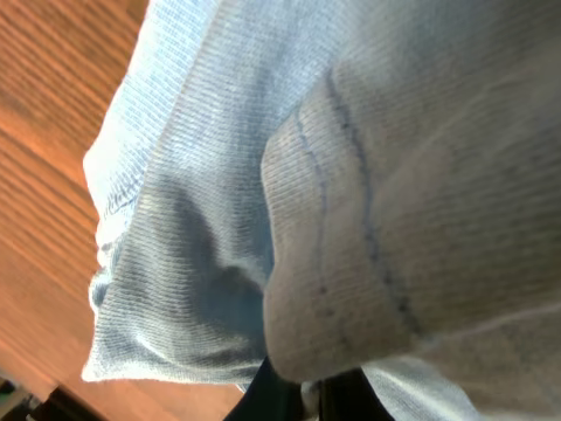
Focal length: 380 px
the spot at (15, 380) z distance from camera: 0.285 meters
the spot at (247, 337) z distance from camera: 0.101 meters
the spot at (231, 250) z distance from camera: 0.095 meters
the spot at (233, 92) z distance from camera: 0.079 meters
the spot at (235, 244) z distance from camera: 0.094 meters
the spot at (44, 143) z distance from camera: 0.115 meters
